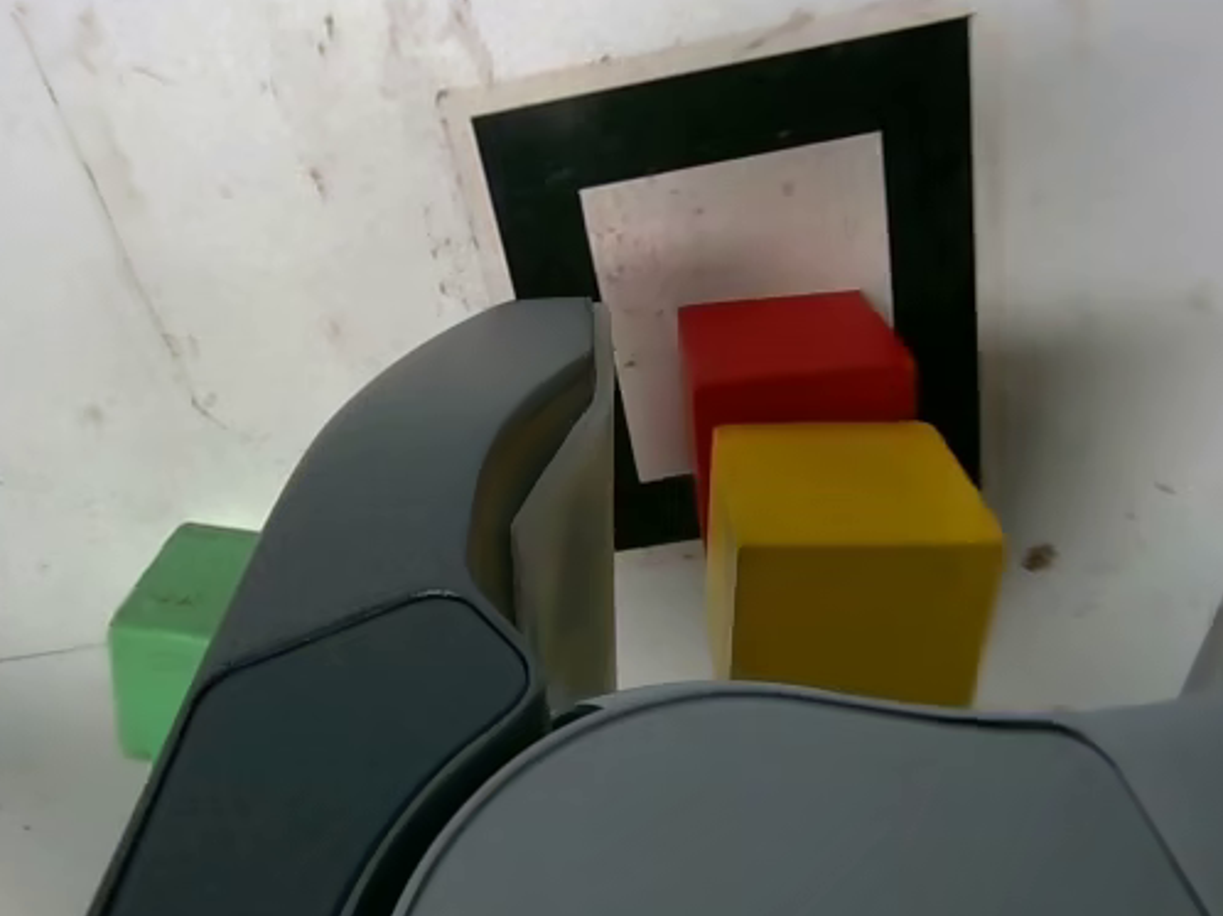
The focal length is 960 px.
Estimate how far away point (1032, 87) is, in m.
0.176
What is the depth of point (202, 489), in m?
0.227
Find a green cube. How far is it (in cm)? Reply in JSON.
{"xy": [180, 637], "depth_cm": 20.1}
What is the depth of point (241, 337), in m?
0.208
